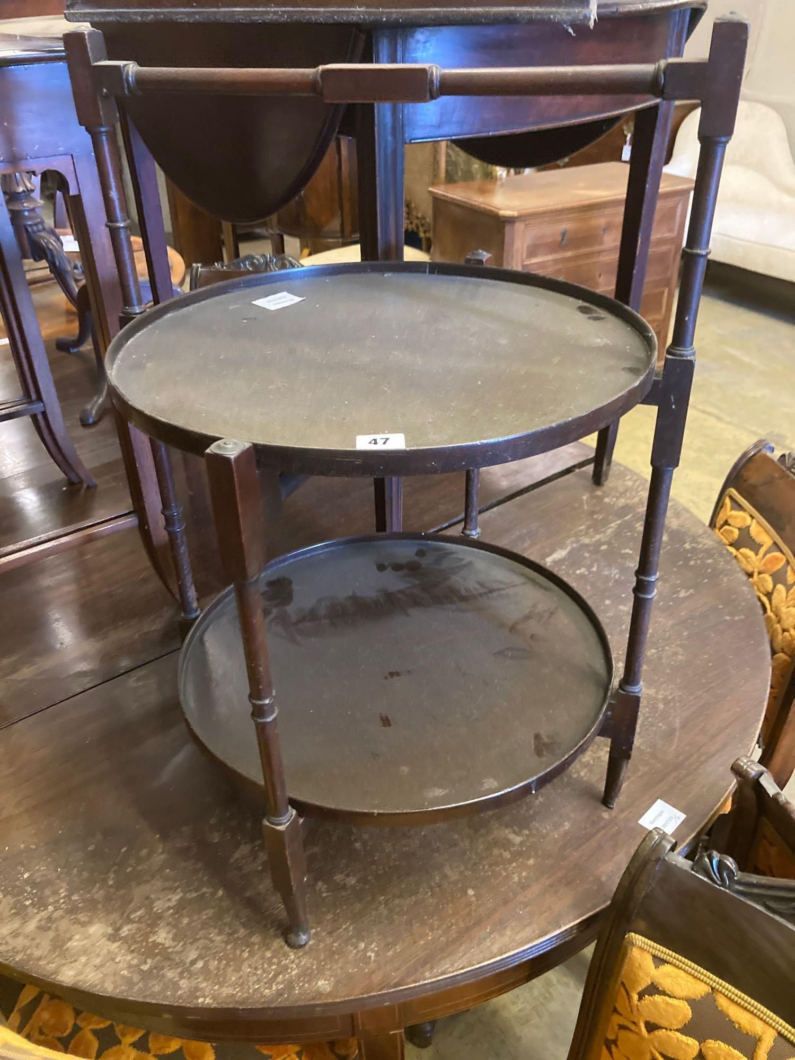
In the real world, the longest dimension of the turned wooden leg at x=261, y=686 is about 0.406 metres.
At full length, the lower circular tray shelf measures close to 0.477 metres.
distance from the turned wooden leg at x=261, y=686 to the lower circular tray shelf at x=405, y=676 is roughly 0.369 metres
Comparing how far the turned wooden leg at x=261, y=686 and the lower circular tray shelf are from the camera, the nearer is the turned wooden leg.
